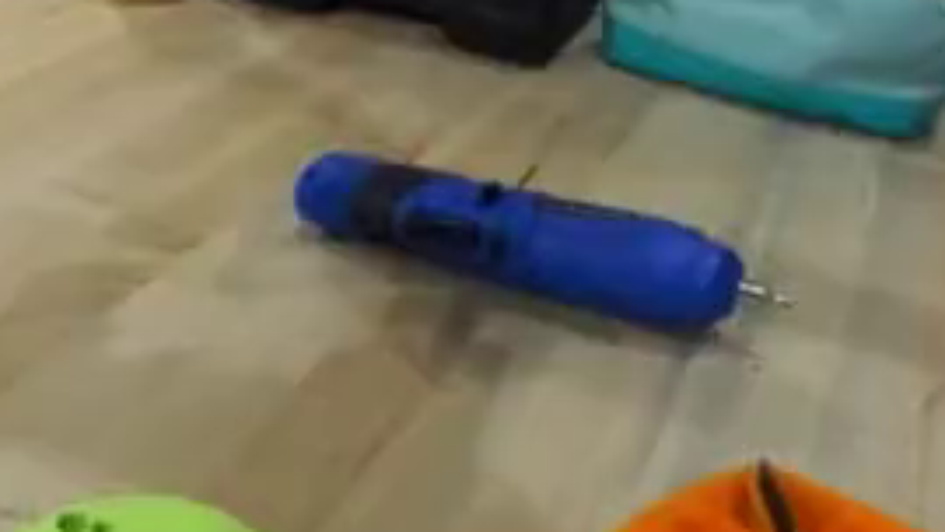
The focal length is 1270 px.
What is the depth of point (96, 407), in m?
0.47
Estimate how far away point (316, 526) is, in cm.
43.1
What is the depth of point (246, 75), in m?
0.76
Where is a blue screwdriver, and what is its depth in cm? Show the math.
Position in the image: (530, 236)
Edge pixels: (294, 182), (749, 296)
Size in pixels = sqrt((749 - 294)^2 + (296 - 182)^2) = 469 px
Physical size: about 21.1 cm
Depth = focal length * physical size / size in pixels = 1270 * 21.1 / 469 = 57.1 cm
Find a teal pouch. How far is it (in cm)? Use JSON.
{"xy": [785, 19], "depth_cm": 80.5}
